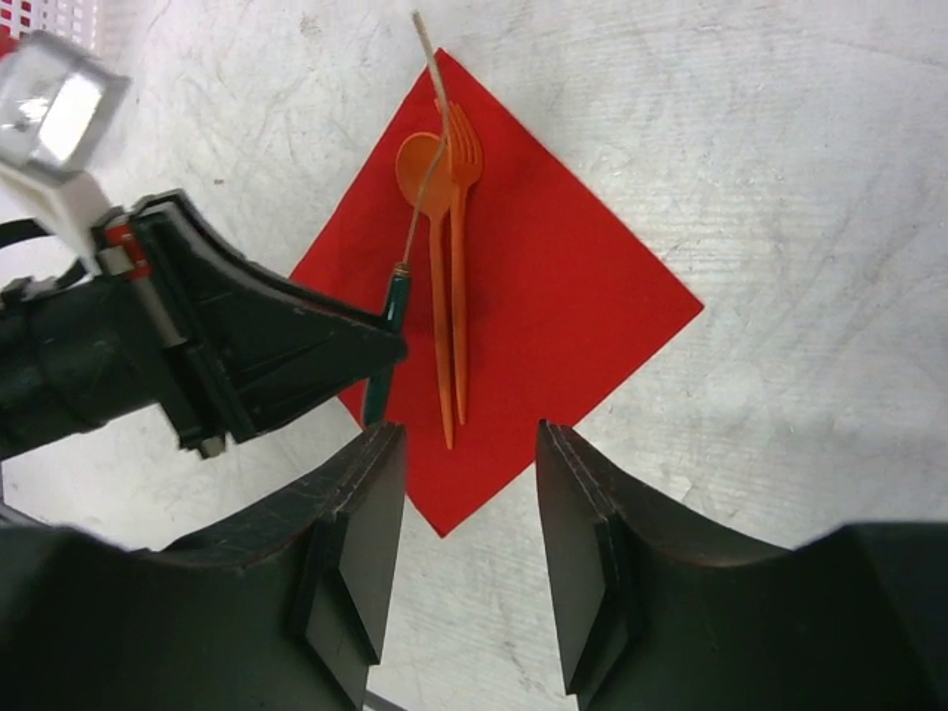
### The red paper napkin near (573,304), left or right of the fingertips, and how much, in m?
right: 0.055 metres

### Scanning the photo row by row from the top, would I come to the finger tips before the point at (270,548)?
yes

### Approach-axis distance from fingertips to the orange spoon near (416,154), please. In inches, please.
8.2 inches

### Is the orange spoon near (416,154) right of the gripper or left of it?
left

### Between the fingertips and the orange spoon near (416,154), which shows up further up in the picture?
the orange spoon near (416,154)

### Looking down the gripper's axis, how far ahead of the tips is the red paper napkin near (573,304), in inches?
5.0 inches

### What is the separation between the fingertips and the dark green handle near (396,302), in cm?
13.9 centimetres

